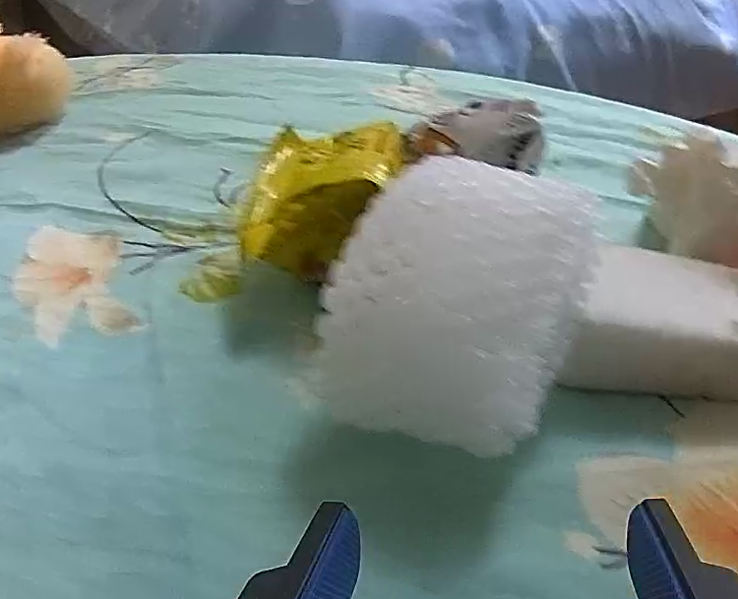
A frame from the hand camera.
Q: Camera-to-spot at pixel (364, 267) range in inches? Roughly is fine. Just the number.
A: 6
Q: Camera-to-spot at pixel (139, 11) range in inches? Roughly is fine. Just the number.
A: 25
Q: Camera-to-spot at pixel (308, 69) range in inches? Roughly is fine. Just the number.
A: 15
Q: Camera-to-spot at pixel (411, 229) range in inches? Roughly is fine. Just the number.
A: 6
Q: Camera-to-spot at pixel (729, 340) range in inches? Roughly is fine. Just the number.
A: 7
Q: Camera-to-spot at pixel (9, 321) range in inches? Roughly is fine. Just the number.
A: 8
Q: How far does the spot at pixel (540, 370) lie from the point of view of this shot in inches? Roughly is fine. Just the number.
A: 5
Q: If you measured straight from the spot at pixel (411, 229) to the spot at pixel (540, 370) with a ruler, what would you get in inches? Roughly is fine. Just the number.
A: 2
